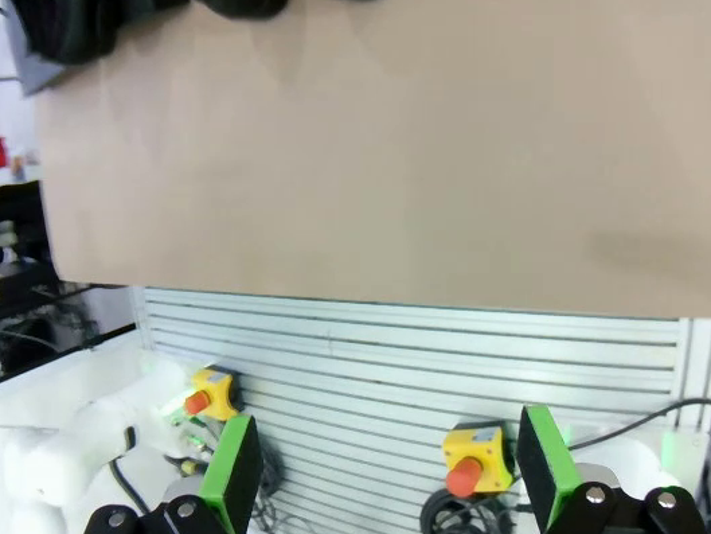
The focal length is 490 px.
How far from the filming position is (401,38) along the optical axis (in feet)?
1.349

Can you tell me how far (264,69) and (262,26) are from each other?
0.165 ft

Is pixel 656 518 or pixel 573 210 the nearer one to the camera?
pixel 656 518

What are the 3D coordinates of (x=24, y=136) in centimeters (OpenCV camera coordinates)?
(-239.7, -94.9, 287.8)

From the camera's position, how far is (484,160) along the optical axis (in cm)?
40.0

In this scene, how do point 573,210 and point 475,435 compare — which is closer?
point 573,210

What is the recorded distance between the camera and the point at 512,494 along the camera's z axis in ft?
1.968

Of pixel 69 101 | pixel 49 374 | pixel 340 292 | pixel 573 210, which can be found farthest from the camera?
pixel 49 374

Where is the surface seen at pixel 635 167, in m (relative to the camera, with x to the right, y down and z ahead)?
(0.218, -0.080, 0.335)

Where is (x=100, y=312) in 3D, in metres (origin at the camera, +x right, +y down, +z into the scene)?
(-1.508, 0.260, 2.606)

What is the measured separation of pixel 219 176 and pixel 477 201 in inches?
12.52

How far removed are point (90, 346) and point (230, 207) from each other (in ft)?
2.629

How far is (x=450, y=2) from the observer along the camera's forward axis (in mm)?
379

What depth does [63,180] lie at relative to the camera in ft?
2.613

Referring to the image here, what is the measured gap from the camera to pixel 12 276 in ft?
8.366

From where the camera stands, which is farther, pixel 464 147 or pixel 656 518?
pixel 464 147

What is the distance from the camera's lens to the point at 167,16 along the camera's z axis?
563 millimetres

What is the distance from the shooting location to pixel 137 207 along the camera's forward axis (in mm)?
677

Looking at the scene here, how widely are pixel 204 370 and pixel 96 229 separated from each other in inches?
12.63

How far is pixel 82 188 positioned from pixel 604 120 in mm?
795

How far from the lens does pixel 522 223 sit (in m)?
0.397

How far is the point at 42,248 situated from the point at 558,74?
3.376 meters

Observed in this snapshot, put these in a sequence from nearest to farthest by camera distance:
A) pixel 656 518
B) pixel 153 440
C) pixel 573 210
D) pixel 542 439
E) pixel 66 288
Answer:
1. pixel 656 518
2. pixel 542 439
3. pixel 573 210
4. pixel 153 440
5. pixel 66 288
